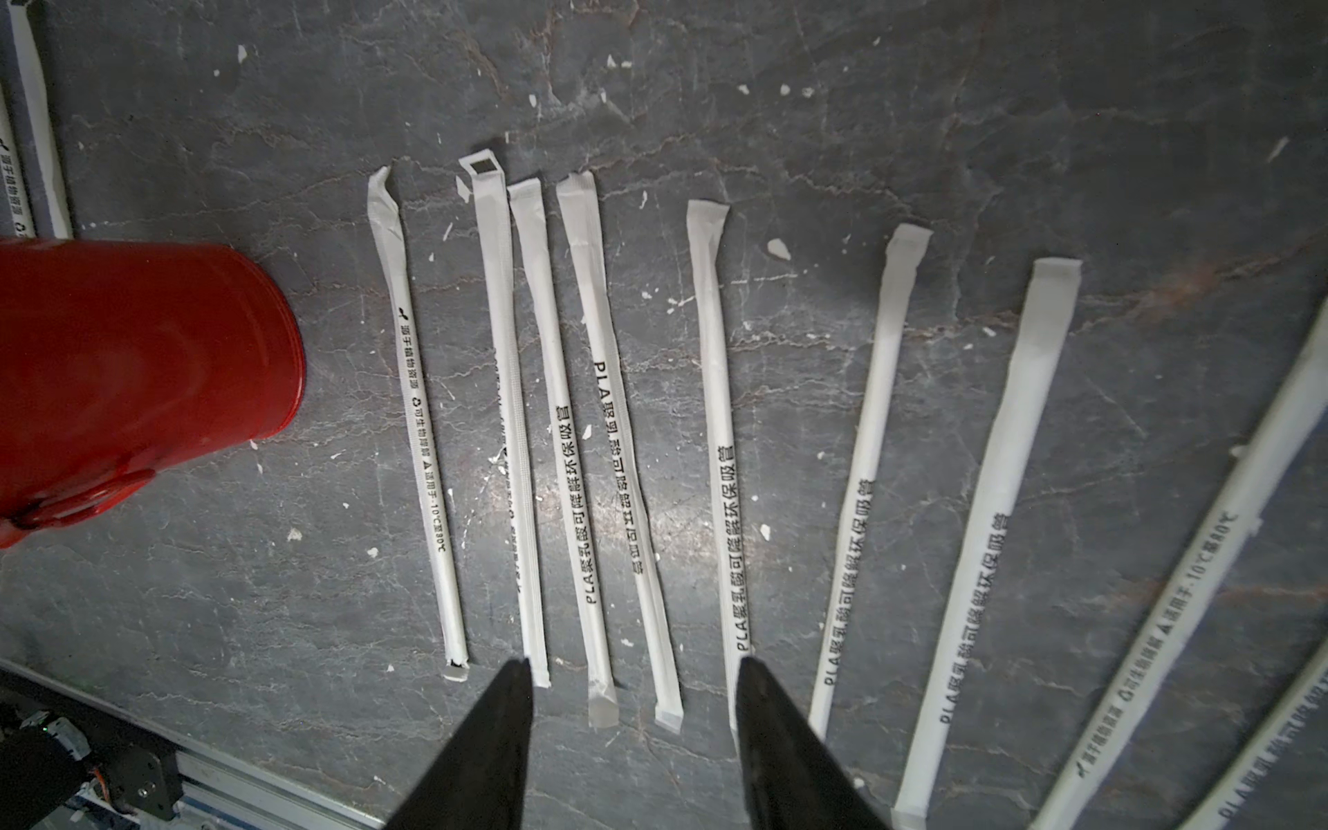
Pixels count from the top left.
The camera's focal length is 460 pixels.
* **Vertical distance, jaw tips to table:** 10.7 cm
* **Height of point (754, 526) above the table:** 0.0 cm
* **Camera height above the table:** 18.3 cm
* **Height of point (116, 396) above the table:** 7.2 cm
